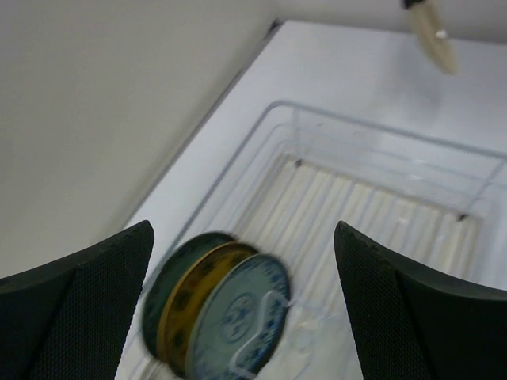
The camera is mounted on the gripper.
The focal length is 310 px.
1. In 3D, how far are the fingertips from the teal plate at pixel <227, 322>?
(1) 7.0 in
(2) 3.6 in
(1)
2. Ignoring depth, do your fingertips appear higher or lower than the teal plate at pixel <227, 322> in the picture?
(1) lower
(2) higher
(2)
